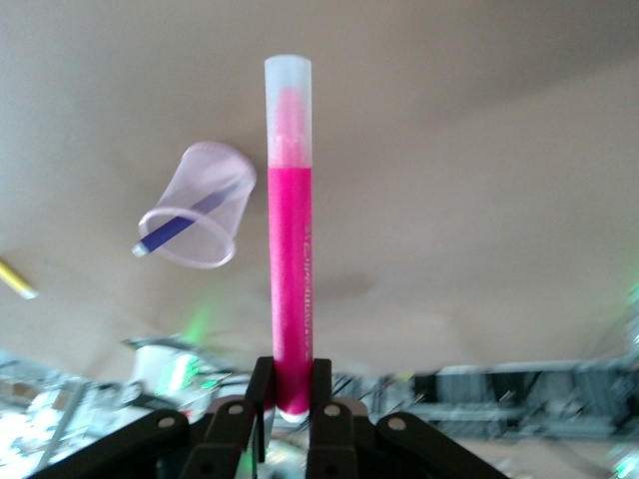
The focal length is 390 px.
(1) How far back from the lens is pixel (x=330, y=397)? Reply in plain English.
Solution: Somewhere near 12.7 centimetres.
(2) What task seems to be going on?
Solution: The gripper seems to be putting pens or markers into a cup.
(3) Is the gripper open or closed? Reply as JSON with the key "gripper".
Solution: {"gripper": "closed"}
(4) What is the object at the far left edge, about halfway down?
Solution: a yellow pen or marker
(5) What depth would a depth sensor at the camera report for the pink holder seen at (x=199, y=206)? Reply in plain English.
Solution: I'd estimate 35.0 centimetres.
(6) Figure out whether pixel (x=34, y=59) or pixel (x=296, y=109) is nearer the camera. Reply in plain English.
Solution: Pixel (x=296, y=109), by the look of it.
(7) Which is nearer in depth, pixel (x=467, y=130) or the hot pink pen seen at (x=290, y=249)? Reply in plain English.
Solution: The hot pink pen seen at (x=290, y=249) is closer.
